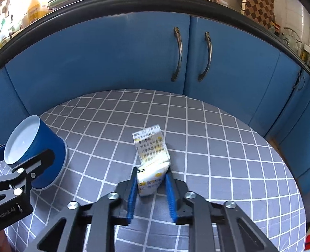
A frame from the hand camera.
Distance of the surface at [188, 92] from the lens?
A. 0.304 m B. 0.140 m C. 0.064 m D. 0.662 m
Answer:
A. 0.304 m
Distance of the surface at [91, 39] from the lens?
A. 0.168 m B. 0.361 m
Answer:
A. 0.168 m
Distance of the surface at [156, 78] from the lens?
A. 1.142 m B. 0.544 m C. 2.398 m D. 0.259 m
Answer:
D. 0.259 m
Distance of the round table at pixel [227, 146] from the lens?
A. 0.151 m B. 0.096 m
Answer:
A. 0.151 m
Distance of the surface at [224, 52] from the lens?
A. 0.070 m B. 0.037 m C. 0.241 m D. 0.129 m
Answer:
C. 0.241 m
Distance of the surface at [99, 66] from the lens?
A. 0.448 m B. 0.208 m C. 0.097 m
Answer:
B. 0.208 m
